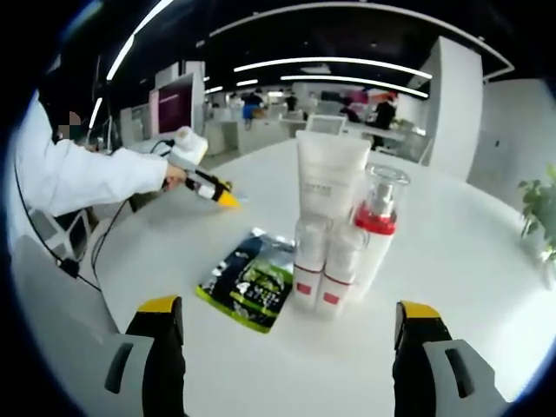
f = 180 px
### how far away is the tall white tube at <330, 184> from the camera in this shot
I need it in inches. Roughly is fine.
Depth: 6 inches.

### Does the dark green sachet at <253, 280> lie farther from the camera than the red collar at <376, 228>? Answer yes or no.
yes

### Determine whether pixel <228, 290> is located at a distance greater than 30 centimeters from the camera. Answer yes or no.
no

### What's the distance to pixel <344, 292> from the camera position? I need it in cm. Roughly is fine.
15 centimeters from the camera.

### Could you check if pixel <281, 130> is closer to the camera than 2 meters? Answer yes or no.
no

